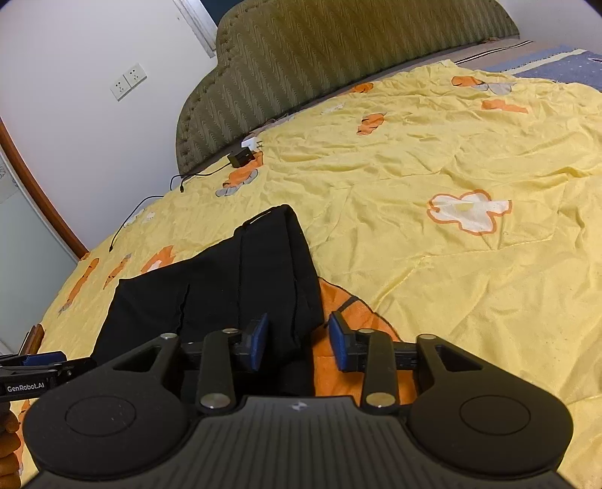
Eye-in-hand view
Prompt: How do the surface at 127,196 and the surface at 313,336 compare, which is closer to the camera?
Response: The surface at 313,336.

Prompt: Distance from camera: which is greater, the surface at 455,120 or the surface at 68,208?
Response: The surface at 68,208.

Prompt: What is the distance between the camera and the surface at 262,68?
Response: 96.7 cm.

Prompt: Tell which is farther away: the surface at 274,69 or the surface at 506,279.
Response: The surface at 274,69.

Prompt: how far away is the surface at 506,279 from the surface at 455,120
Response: 28.0 cm.

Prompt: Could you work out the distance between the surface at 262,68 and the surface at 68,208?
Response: 120.6 cm.

